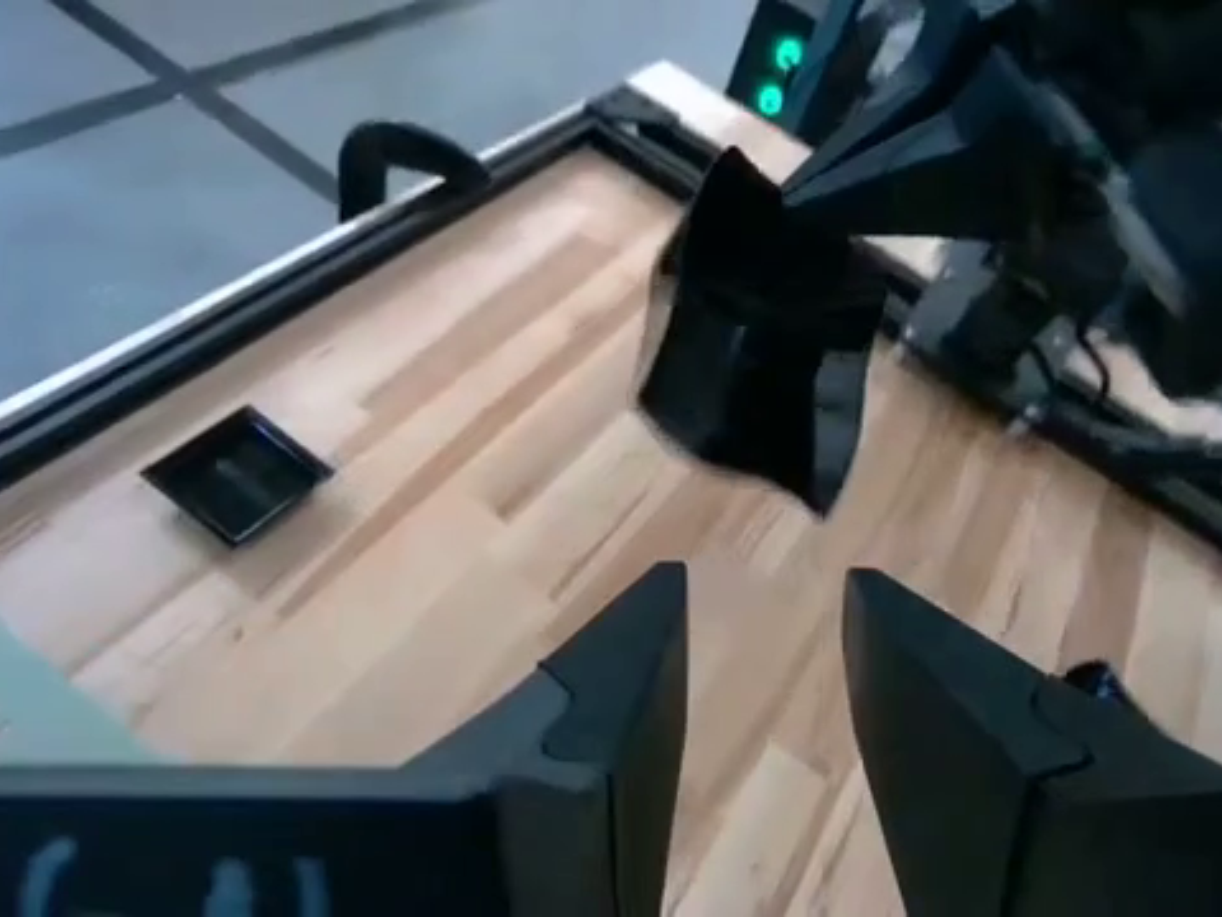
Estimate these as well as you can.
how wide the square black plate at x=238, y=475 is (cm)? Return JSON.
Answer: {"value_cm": 5.9}
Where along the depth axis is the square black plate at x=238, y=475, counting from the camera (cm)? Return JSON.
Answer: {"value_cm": 41.0}
